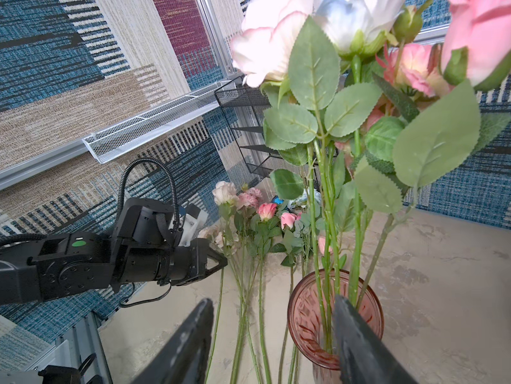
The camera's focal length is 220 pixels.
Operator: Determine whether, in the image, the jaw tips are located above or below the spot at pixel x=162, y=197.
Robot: below
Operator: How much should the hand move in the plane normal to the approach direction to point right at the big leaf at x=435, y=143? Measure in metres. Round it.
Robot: right 0.11 metres, up 0.05 metres
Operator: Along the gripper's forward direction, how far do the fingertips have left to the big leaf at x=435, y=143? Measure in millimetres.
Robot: 82 millimetres
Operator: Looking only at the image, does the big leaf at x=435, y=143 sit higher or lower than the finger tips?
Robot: higher
